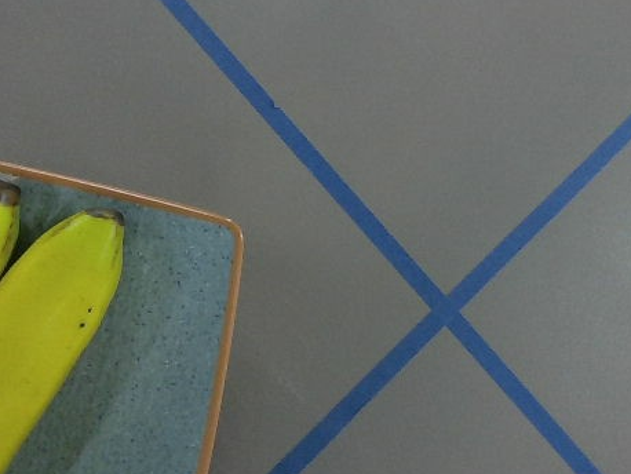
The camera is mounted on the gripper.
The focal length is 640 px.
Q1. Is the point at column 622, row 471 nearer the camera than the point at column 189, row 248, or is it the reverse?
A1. the point at column 189, row 248

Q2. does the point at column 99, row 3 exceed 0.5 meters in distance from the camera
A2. no

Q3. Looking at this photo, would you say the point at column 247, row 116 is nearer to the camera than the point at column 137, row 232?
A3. no

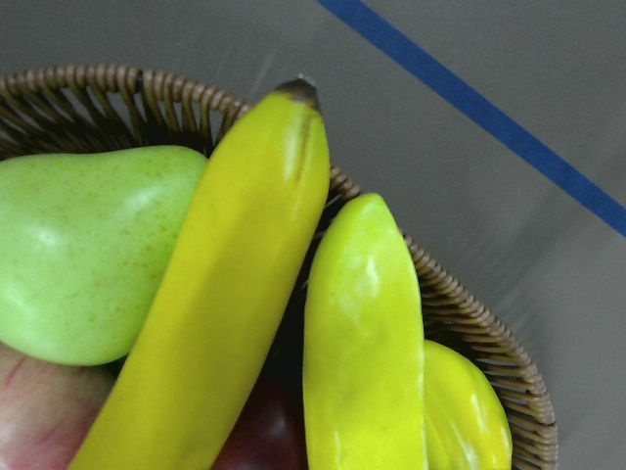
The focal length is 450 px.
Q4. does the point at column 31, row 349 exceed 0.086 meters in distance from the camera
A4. yes

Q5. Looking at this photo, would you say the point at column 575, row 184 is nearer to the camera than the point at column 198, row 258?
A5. no

